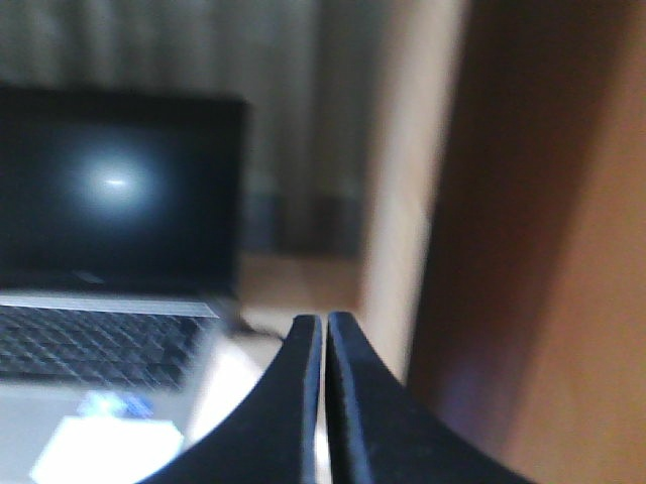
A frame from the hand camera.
Estimate the distance from the camera to point (18, 168).
a. 526 mm b. 790 mm c. 350 mm
a. 526 mm

When you look at this photo, can you tell me which of the two, point (92, 439) or point (433, 455), is positioned farther away from the camera that took it?
a. point (92, 439) b. point (433, 455)
a. point (92, 439)

From the camera's point of view, how much farther is point (208, 232) than point (171, 407)?
a. 151 mm b. 307 mm
a. 151 mm

